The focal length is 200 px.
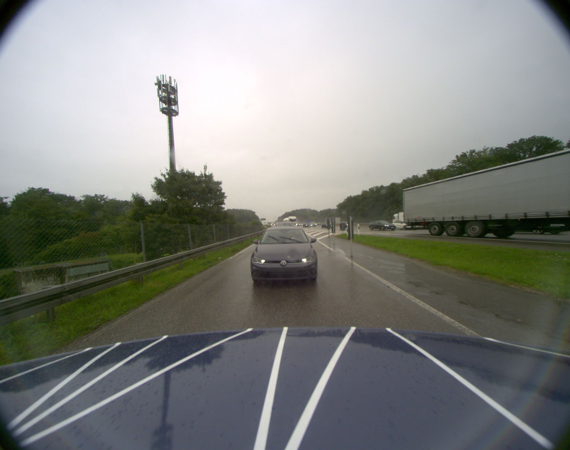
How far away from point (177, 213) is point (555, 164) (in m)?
20.8

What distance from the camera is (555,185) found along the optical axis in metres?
8.89

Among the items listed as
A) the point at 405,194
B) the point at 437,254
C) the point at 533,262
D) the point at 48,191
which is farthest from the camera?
the point at 48,191

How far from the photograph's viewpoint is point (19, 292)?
2444 cm

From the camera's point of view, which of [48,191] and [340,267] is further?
[48,191]

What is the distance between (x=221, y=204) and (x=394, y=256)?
13.7m

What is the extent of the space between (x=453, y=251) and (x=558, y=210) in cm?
518

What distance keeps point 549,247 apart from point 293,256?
37.5ft

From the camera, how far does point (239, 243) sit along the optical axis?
1734 centimetres

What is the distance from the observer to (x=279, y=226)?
665 inches

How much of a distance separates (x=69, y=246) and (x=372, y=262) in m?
51.6

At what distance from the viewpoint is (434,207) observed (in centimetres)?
1484

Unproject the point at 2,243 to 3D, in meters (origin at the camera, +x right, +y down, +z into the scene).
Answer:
(-61.66, 3.60, 43.50)

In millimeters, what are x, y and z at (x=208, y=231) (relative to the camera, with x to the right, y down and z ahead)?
(-5827, 358, 15101)

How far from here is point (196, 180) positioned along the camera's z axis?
1675 cm

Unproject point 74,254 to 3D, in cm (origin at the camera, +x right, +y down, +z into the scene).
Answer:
(-3822, 492, 3619)

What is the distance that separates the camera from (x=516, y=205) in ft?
33.5

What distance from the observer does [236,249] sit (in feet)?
44.3

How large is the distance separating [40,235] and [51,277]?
148 feet

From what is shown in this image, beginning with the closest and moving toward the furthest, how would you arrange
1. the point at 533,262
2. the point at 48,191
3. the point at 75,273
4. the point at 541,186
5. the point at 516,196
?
the point at 533,262 < the point at 541,186 < the point at 516,196 < the point at 75,273 < the point at 48,191

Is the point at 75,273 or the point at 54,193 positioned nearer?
the point at 75,273

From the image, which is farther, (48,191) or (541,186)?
(48,191)

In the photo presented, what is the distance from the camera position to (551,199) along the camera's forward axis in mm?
9004
